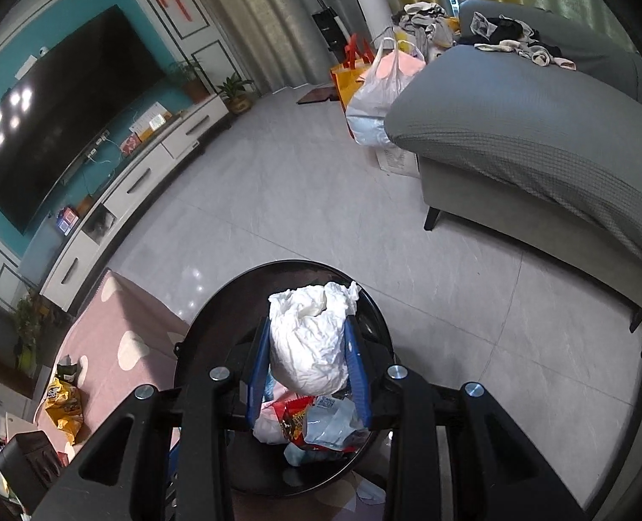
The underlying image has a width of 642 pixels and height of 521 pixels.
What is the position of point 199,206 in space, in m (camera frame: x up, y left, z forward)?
(0.293, 0.655, 1.282)

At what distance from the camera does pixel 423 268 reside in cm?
65.7

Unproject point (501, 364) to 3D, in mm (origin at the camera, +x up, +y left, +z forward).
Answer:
(-235, -410, 452)

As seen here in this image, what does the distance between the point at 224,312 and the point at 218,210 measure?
1024 mm

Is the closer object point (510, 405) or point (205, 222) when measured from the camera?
point (510, 405)

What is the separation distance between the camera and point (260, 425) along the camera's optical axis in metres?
0.266

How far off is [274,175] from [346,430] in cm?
114.4

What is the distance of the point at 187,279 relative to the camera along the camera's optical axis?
0.974 metres

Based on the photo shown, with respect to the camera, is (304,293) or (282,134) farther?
(282,134)

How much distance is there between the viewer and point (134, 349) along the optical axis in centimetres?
27.6

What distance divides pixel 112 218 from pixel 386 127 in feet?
6.074

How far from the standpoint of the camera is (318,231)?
2.827 ft

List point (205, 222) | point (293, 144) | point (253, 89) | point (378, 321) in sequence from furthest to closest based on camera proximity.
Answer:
point (253, 89), point (293, 144), point (205, 222), point (378, 321)

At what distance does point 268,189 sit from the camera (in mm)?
1117

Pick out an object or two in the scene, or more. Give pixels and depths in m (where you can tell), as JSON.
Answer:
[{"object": "crumpled white paper wad", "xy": [310, 334], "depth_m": 0.112}, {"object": "yellow snack bag", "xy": [64, 411]}, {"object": "white TV cabinet", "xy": [136, 186], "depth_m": 1.439}, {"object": "grey sofa", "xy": [526, 123]}]

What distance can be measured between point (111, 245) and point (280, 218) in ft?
4.743

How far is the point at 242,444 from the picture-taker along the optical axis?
0.248 metres

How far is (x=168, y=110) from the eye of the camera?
62.84 inches
